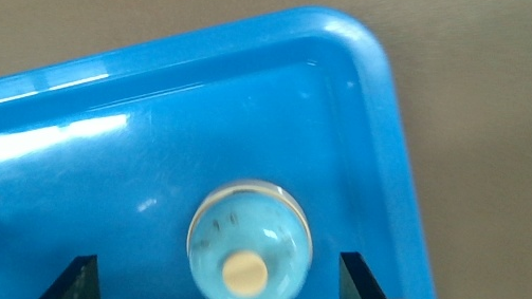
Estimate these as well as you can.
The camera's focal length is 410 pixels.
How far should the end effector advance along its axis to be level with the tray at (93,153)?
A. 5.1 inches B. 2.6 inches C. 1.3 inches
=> B.
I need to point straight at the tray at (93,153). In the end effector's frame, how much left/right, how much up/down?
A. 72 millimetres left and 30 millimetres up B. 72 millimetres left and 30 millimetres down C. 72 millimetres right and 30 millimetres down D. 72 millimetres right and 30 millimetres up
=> A.
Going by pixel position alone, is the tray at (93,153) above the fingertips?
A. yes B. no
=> A.
